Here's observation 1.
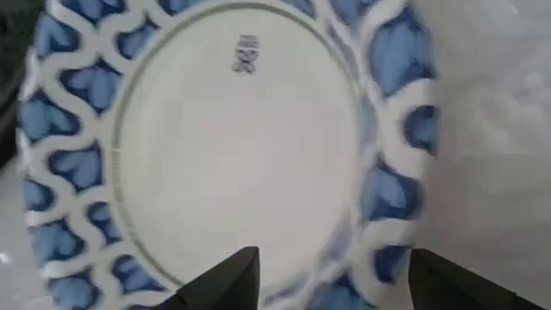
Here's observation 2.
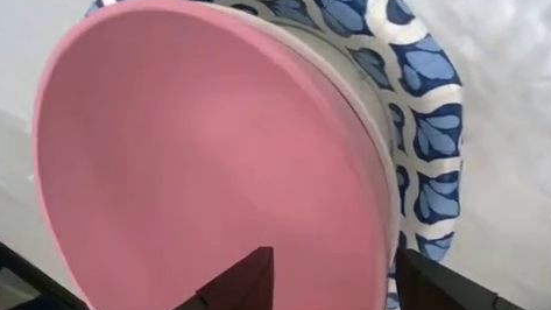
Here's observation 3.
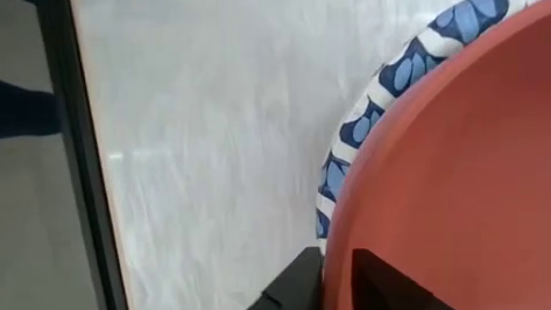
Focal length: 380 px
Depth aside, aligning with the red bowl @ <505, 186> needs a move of 5.7 centimetres to the right and 1.6 centimetres up.
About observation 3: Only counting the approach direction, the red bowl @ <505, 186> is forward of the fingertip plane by 2.0 centimetres.
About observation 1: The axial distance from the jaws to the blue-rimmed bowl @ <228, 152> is 6.3 centimetres.
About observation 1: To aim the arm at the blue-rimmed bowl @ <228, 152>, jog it 4.2 centimetres to the left and 1.8 centimetres up.
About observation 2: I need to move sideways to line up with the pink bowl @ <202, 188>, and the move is 5.7 centimetres to the left.
